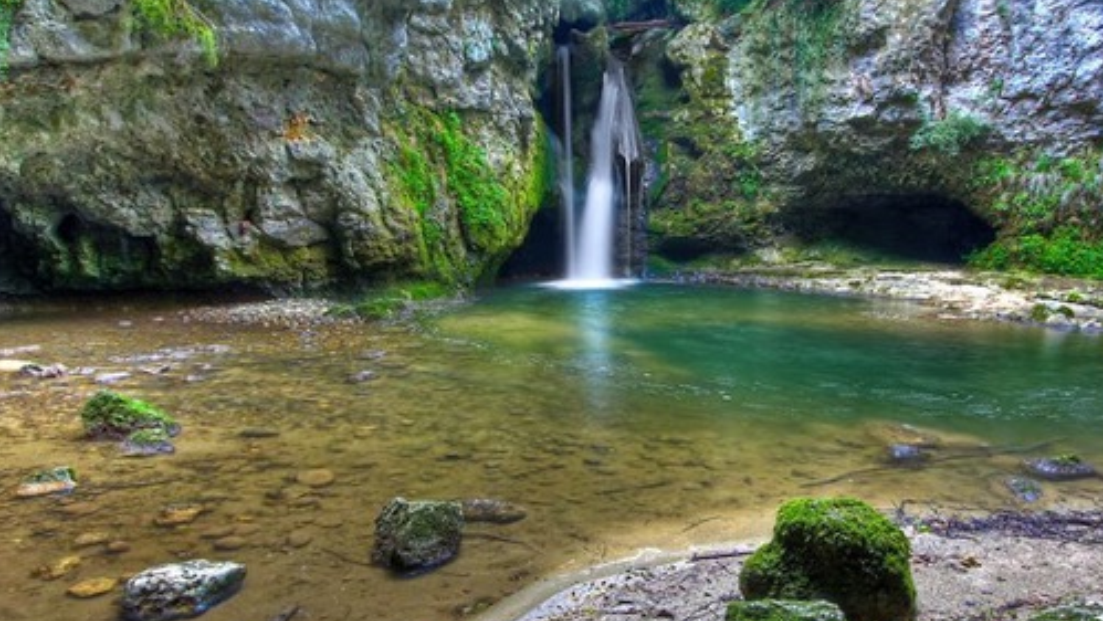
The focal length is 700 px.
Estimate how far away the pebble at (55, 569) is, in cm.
349.0
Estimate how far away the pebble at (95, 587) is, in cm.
333.4
